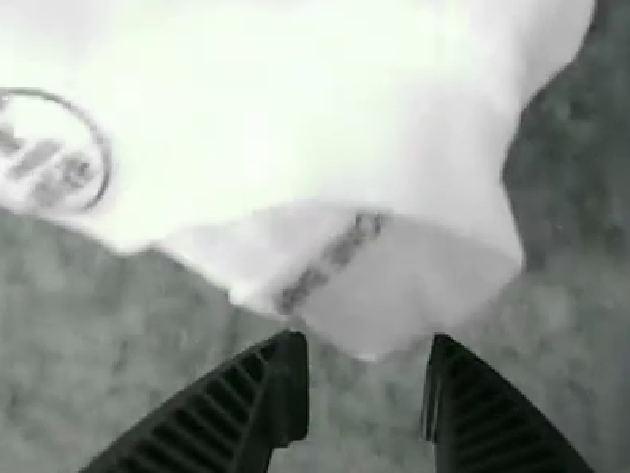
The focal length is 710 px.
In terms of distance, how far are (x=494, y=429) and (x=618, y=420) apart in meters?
0.07

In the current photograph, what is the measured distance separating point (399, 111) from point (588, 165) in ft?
0.12

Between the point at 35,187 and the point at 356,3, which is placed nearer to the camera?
the point at 356,3

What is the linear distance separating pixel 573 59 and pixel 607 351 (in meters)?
0.06

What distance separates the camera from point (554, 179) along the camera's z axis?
0.13 metres

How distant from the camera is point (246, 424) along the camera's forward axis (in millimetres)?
106

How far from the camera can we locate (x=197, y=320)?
0.16m

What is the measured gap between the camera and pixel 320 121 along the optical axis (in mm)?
122

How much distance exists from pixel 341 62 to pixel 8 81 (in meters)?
0.06

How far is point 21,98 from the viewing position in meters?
0.13

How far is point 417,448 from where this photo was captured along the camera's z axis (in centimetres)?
16.8

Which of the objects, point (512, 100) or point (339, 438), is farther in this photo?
point (339, 438)

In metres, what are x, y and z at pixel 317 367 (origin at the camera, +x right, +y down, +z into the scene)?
(0.001, 0.029, 0.159)

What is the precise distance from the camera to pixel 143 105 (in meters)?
0.13

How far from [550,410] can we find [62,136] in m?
0.12

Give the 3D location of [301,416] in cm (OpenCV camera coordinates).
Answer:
(-0.2, 3.1, 12.4)

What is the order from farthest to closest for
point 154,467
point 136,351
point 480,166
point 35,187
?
point 136,351 > point 35,187 > point 480,166 > point 154,467

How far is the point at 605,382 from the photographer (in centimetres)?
15.0

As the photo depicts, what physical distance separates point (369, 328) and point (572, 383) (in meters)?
0.05

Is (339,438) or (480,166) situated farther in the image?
(339,438)

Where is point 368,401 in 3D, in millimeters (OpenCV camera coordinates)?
(12, 38, 162)

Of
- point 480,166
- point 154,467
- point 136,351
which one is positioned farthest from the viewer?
point 136,351

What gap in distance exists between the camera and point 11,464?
0.618ft
